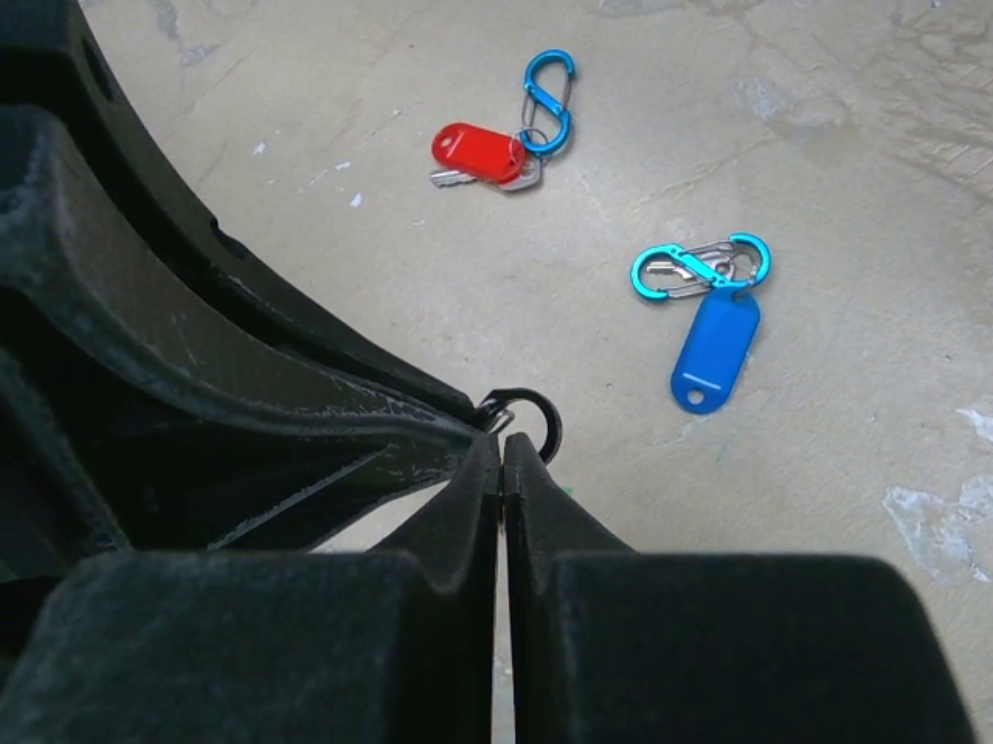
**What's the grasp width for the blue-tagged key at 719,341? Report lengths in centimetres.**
That'd be about 2.2 centimetres.

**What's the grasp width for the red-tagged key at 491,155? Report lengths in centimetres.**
That'd be about 2.1 centimetres.

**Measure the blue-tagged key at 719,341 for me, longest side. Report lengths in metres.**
0.049 metres end to end.

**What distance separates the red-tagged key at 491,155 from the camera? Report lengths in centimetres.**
Estimated at 27.0 centimetres.

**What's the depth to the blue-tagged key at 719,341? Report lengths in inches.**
8.9 inches or so.

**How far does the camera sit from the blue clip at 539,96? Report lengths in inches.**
I'd estimate 10.6 inches.

